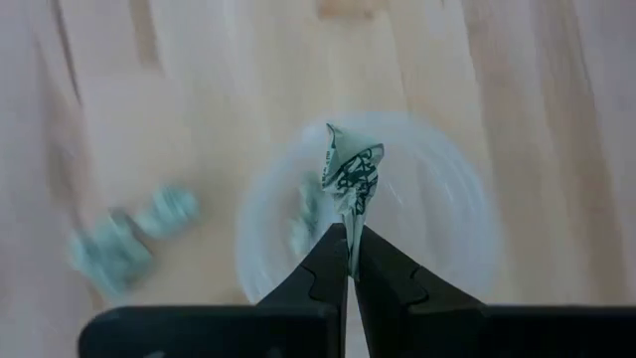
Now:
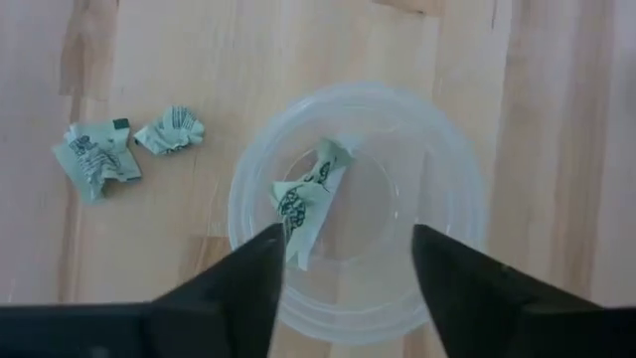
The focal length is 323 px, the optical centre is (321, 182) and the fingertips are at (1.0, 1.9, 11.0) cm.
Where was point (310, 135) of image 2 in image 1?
[296, 174]
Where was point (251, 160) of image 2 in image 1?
[251, 218]
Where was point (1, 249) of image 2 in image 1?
out of view
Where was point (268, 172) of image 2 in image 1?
[269, 220]
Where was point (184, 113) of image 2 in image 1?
[173, 192]
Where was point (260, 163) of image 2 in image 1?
[260, 218]
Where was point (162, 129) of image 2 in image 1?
[158, 212]
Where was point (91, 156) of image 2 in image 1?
[103, 258]
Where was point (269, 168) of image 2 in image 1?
[270, 217]
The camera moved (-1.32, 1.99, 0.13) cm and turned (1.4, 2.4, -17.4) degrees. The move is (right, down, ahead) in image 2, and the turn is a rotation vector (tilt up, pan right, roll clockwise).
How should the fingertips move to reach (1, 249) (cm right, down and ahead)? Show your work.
In image 1: out of view, so can't triangulate
Depth by eye ≈ 16.4 cm
Right of the camera ≈ -16.4 cm
Down from the camera ≈ 3.4 cm
Offset = (right, down, depth) - fingertips = (-16.4, 3.4, 16.4) - (1.0, 1.9, 11.0) = (-17.4, 1.5, 5.4) cm
Between the fingers? no
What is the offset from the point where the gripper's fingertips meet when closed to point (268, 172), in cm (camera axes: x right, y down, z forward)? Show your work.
In image 1: (269, 220)
Lens distortion: small
Without the rotation = (269, 220) rotated by (-1.4, -2.4, 17.4) degrees = (245, 209)
Shift in y = 209 - 172 = 37 px
Pixels from centre = 209 - 182 = 27 px
Depth = (focal length · move down - pixels from centre · move ahead) / shift = (323 · 1.99 - 27 · 0.13) / 37 = (642.77 - 3.51) / 37 = 639.26 / 37 = 17.3 cm
Right of the camera = (x - centre x) · depth / focal length = (268 - 321) · 17.3 / 323 = -2.8 cm
Down from the camera = (y - centre y) · depth / focal length = (172 - 182) · 17.3 / 323 = -0.5 cm
Offset = (right, down, depth) - fingertips = (-2.8, -0.5, 17.3) - (1.0, 1.9, 11.0) = (-3.8, -2.4, 6.3) cm
Between the fingers? no
